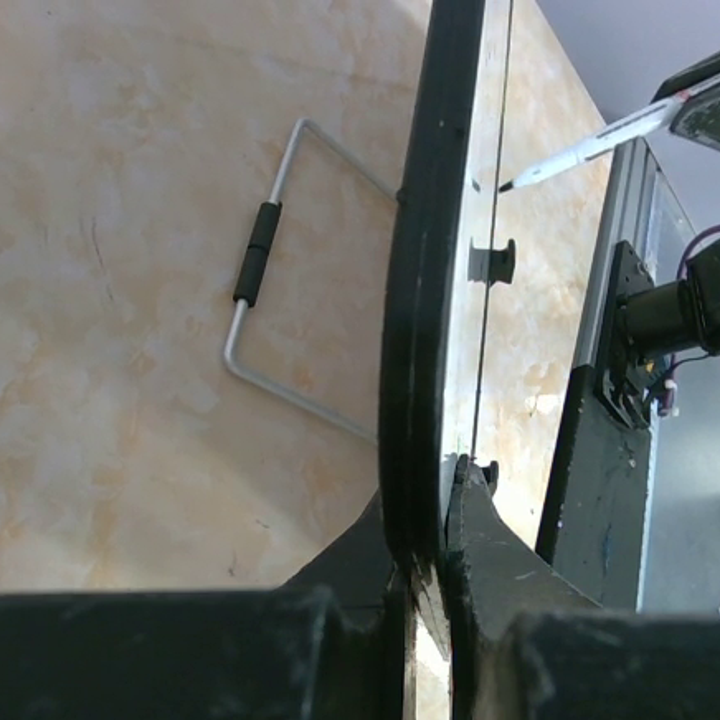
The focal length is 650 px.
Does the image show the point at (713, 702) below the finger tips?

yes

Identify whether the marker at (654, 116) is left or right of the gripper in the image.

right

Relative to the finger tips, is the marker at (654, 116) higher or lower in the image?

higher

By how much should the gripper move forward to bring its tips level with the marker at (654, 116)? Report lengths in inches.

7.0 inches

